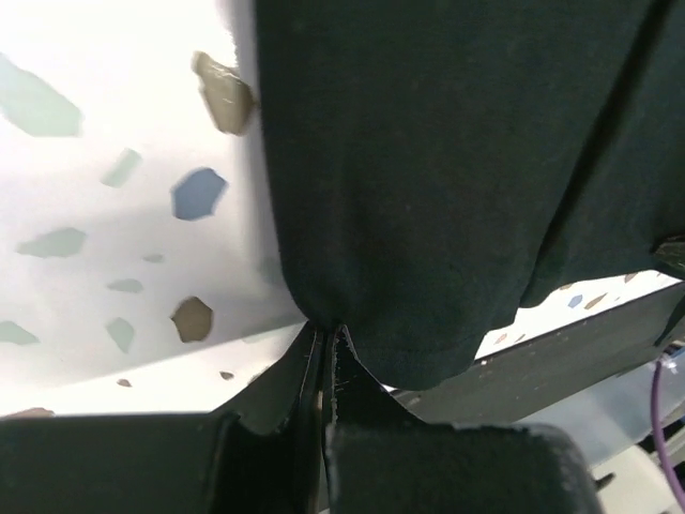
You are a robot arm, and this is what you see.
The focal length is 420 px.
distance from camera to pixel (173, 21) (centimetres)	8.1
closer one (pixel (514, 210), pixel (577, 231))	pixel (514, 210)
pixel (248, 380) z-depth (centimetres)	16.5
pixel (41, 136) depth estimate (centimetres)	8.3
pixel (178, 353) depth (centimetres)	13.9
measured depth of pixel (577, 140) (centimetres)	15.3
